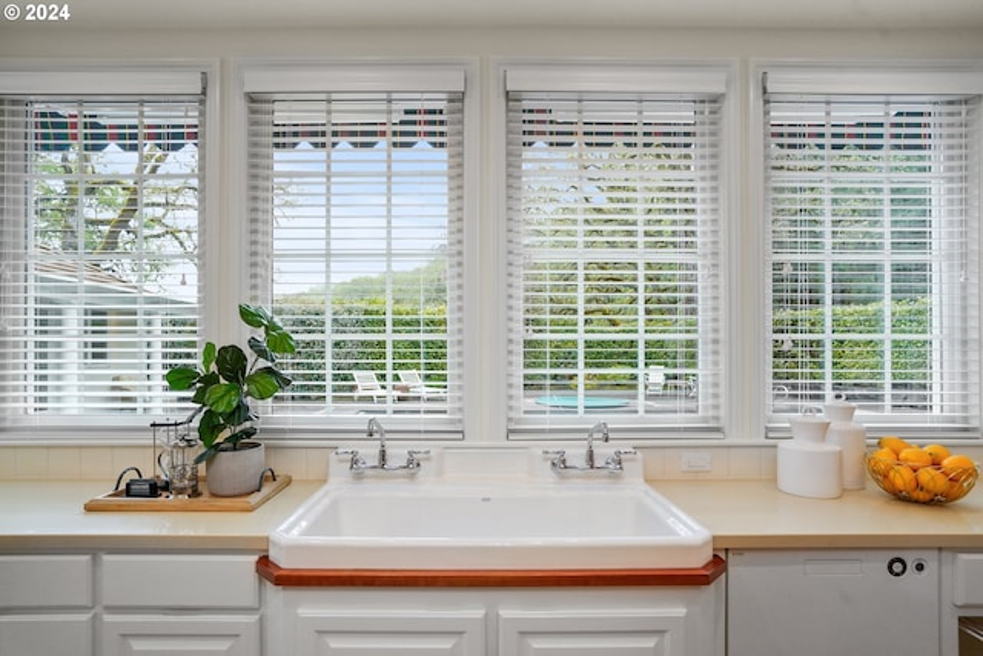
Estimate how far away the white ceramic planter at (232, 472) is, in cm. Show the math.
Endpoints: (205, 467), (267, 467)
True size ≈ 20.4 cm
Size in the image = 267 - 205 = 62 px
Focal length ≈ 530 px
Distance from the camera = focal length * true size / size in the image = 530 * 20.4 / 62 = 174.4 cm
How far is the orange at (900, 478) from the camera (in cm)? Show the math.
Endpoints: (888, 478), (916, 478)
True size ≈ 9.3 cm
Size in the image = 916 - 888 = 28 px
Distance from the camera = focal length * true size / size in the image = 530 * 9.3 / 28 = 176.0 cm
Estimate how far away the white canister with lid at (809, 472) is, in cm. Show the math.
Endpoints: (776, 469), (841, 469)
True size ≈ 22.1 cm
Size in the image = 841 - 776 = 65 px
Distance from the camera = focal length * true size / size in the image = 530 * 22.1 / 65 = 180.2 cm
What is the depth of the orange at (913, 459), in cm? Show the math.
Endpoints: (898, 460), (930, 455)
True size ≈ 10.8 cm
Size in the image = sqrt((930 - 898)^2 + (460 - 455)^2) = 32 px
Distance from the camera = focal length * true size / size in the image = 530 * 10.8 / 32 = 178.9 cm
